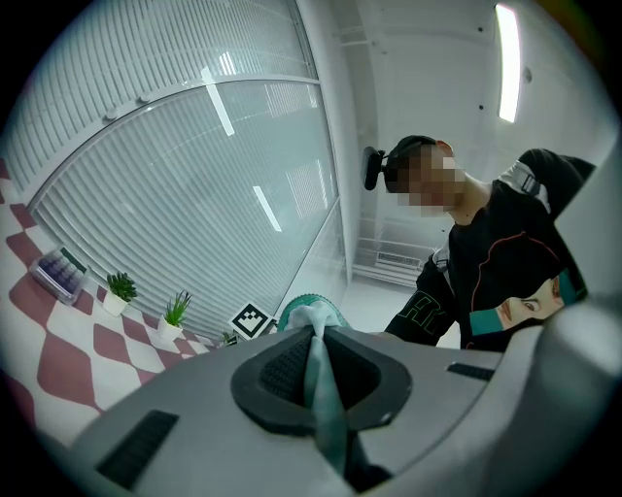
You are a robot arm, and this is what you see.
Point <395, 252> is how far from the camera?
1: 1.51 m 2: 0.77 m 3: 2.94 m 4: 5.76 m
3
How far off is point <353, 205> from whoever took this picture?
1: 3.17 m 2: 2.08 m
2
Looking at this photo, is point <397, 224> or point <209, 198> farther from where the picture was taken?
1: point <397, 224> 2: point <209, 198>
1
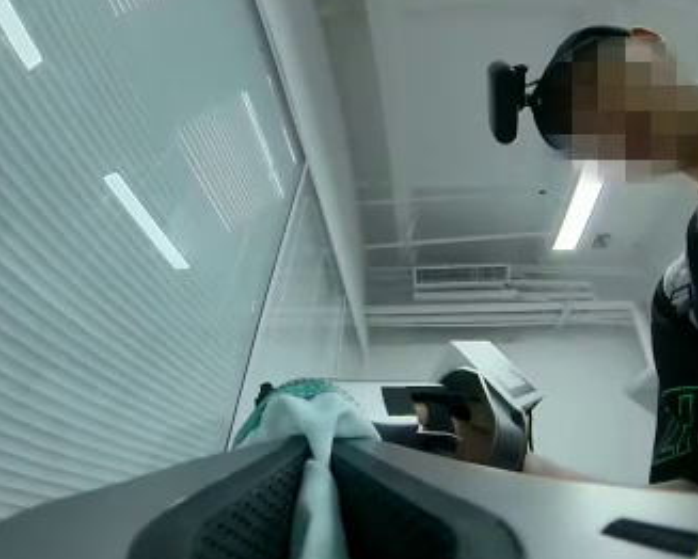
Point <528, 252> is how far from the camera?
1: 0.75 m 2: 0.38 m 3: 2.98 m 4: 1.50 m
3
How far off is point <519, 316> from whoever took this picture?
1: 2.89 m 2: 1.32 m 3: 13.89 m 4: 6.33 m
1
Looking at this photo, is point <583, 178> or point <470, 137> farther from where the picture was taken?
1: point <470, 137> 2: point <583, 178>
1
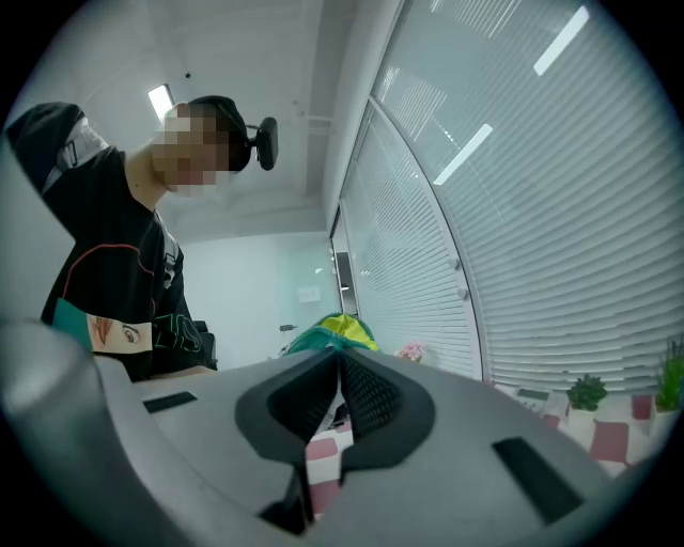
Point <197, 224> is how far from the camera?
1: 2.32 m 2: 4.83 m
1
How far off is point <232, 331> from whoever took this picture?
1: 0.44 m 2: 2.02 m 3: 0.94 m 4: 0.20 m
2
Looking at this photo, is point <366, 190> or point <321, 310> farther from where the picture was taken?
1: point <366, 190> 2: point <321, 310>
2
